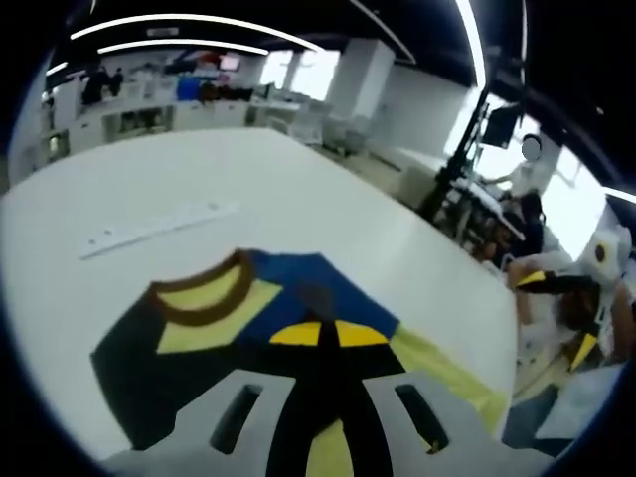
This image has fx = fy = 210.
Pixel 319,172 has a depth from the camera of 59.9 cm.
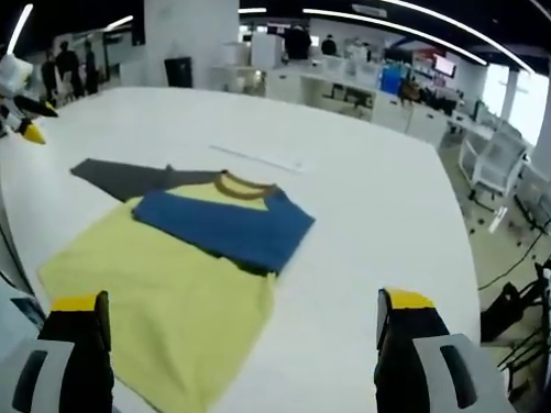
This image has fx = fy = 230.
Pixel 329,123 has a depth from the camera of 87.4 cm.
